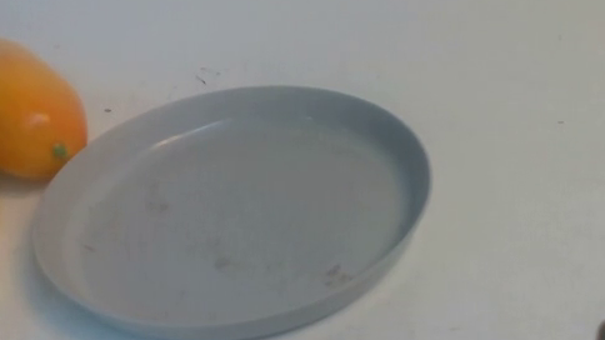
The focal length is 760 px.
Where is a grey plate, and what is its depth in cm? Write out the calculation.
Pixel: (399, 171)
Edge pixels: (32, 254), (430, 179)
Apparent span = √((430 - 32)² + (254 - 179)²) = 405 px
Real span ≈ 19.3 cm
Depth = focal length × real span / apparent span = 760 × 19.3 / 405 = 36.2 cm
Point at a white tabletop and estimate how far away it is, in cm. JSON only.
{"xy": [530, 23], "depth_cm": 52.5}
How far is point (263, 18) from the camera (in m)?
0.567
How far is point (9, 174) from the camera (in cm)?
44.0
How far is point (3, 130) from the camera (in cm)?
39.9
